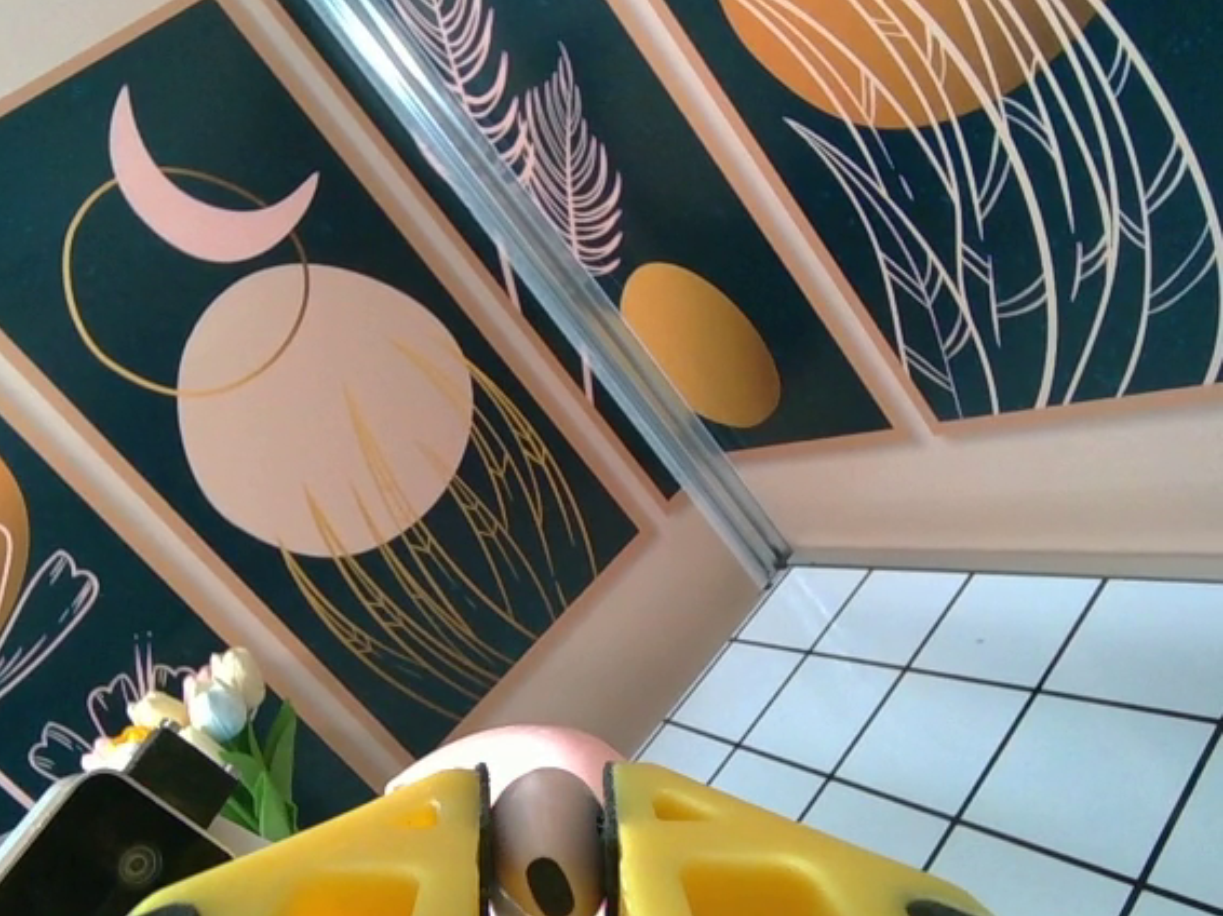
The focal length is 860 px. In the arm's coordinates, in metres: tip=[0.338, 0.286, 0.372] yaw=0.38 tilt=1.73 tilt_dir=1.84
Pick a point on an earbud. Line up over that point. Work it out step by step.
Earbud: pixel (547, 850)
Going straight down, the gripper lands at: (549, 816)
Error right in the image ≈ 0.000 m
Error up in the image ≈ -0.008 m
Image right, in the arm's axes = (cos(yaw), sin(yaw)) = (cos(0.38), sin(0.38)) = (0.929, 0.371)
Image up, in the arm's axes = (-sin(yaw), cos(yaw)) = (-0.371, 0.929)
Move = error right * image right + error up * image up = 0.000 * (0.929, 0.371) + (-0.008) * (-0.371, 0.929) = (0.003, -0.007) m
Target = tip + move = (0.338, 0.286) + (0.003, -0.007) = (0.341, 0.279) m
Distance to move = sqrt(0.003^2 + (-0.007)^2) = 0.008 m
Lined up before the move (within 0.02 m)? 0.008 < 0.02, so yes
